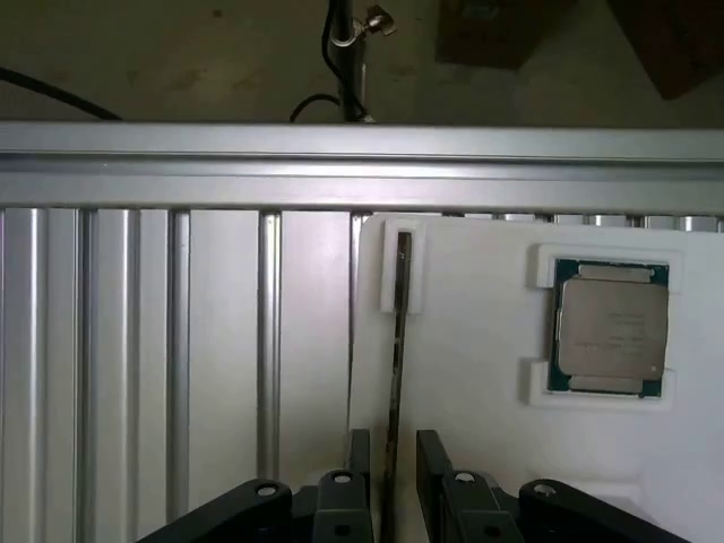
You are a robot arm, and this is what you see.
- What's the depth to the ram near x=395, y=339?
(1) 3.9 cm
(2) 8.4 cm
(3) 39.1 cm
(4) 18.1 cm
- 4
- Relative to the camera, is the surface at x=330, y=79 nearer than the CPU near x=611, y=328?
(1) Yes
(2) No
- 2
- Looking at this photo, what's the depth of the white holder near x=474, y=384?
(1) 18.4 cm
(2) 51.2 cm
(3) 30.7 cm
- 1
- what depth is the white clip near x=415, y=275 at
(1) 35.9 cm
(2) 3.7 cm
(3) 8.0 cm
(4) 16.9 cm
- 4
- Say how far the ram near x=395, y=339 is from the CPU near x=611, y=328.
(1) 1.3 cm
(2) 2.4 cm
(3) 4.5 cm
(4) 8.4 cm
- 4
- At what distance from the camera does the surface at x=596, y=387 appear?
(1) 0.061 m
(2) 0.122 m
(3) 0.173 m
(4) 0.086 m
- 3
